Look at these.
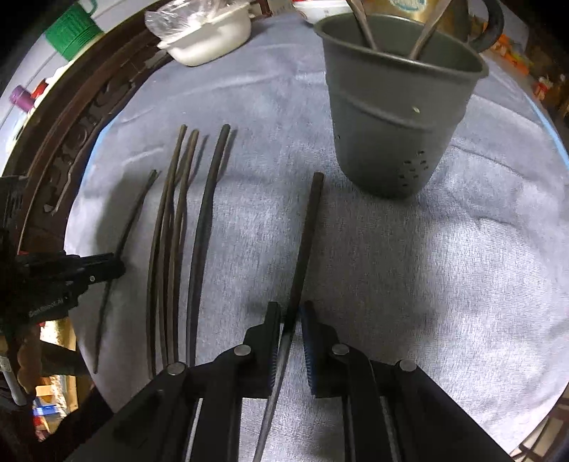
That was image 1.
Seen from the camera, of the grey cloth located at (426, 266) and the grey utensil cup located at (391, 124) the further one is the grey cloth.
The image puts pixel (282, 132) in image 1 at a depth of 165 mm.
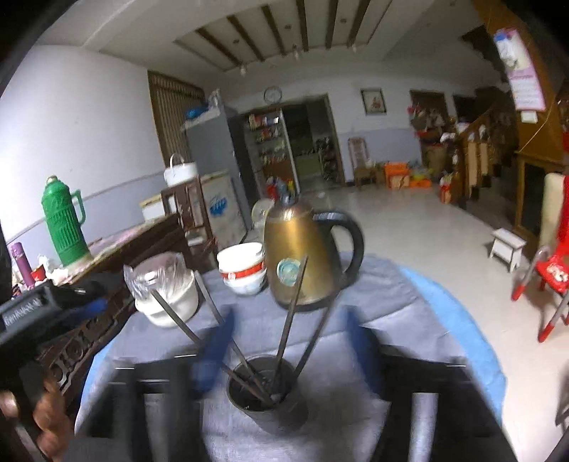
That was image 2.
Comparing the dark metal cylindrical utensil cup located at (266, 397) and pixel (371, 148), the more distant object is pixel (371, 148).
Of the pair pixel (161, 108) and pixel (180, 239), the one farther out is pixel (161, 108).
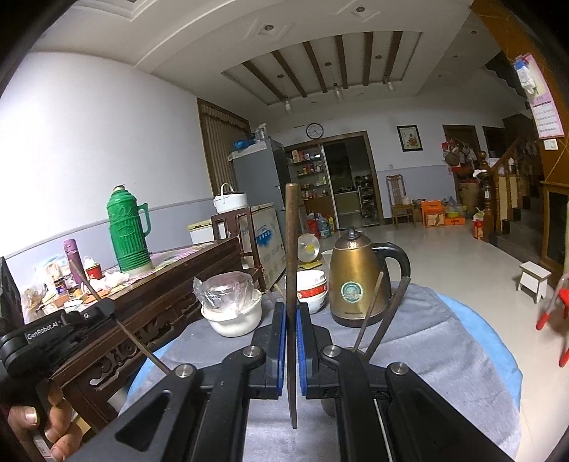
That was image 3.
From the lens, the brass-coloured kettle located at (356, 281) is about 474 mm away.
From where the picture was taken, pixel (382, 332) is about 251 mm away.
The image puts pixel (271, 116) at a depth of 3921 mm.
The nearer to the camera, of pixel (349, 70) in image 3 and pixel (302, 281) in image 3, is pixel (302, 281) in image 3.
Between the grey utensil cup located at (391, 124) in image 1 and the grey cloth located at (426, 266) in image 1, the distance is 87 mm.
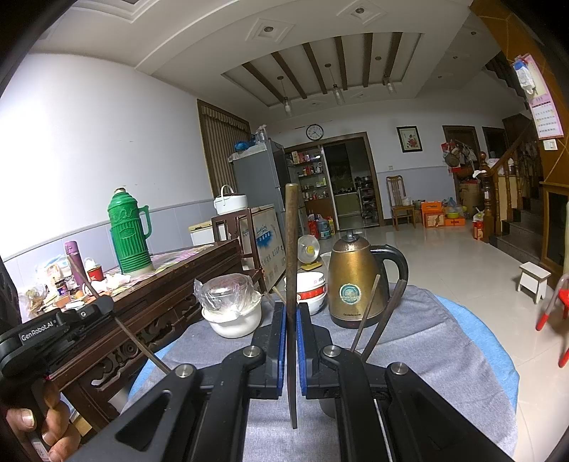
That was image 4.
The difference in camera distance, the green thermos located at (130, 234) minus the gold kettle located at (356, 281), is 134 mm.
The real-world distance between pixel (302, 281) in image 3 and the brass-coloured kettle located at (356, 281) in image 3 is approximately 159 mm.
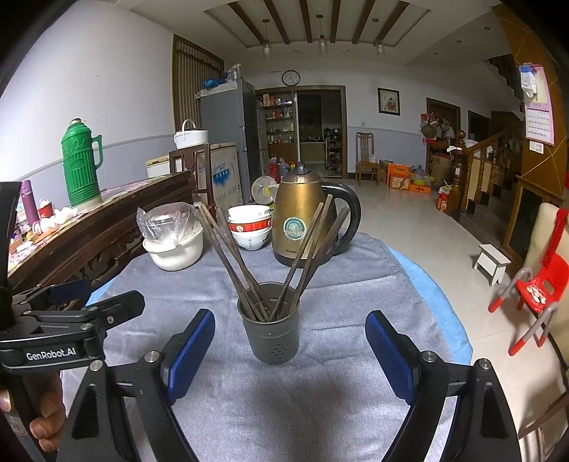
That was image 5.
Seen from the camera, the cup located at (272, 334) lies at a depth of 258 mm.
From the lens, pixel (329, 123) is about 4180 mm away.
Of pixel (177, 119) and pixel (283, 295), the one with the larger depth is pixel (177, 119).
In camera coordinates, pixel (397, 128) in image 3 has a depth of 3641 mm.
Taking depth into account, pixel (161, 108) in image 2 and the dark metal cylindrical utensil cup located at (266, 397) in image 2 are 3065 mm apart.
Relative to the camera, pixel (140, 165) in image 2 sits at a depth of 1712 mm.
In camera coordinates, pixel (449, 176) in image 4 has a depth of 3569 mm.
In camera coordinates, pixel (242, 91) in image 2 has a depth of 3586 mm.
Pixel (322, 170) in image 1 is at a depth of 147 mm.
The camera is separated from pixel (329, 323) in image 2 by 395 mm.
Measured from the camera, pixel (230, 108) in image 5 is 2344 mm away.
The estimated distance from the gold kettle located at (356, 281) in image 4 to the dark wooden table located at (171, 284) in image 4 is 571 mm.
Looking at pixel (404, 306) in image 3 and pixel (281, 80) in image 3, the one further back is pixel (281, 80) in image 3.
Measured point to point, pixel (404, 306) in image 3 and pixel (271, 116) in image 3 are 4532 mm apart.
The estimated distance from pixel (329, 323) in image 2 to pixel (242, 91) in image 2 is 4802 mm.
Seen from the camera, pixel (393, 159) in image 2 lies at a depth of 3906 mm.
